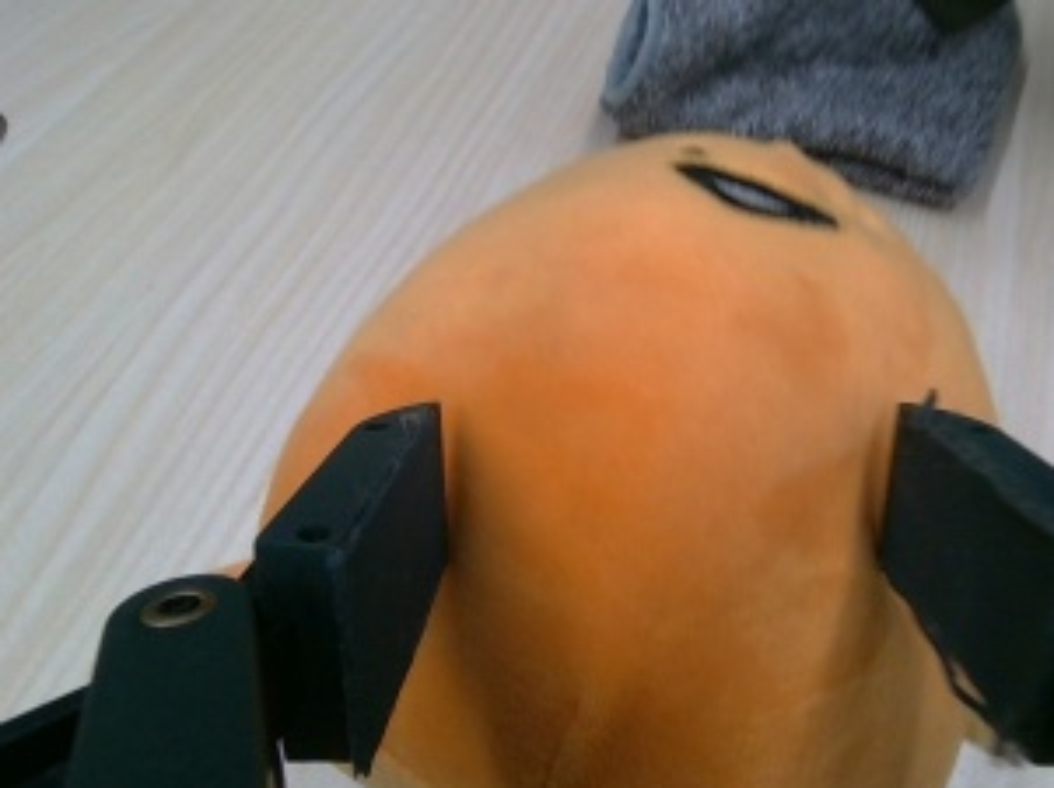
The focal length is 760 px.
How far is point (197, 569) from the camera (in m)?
0.20
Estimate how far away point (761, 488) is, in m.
0.09
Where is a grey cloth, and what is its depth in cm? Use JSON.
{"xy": [828, 75], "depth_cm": 27.4}
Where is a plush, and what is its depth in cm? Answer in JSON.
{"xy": [681, 523], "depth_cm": 9.0}
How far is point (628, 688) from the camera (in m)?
0.09
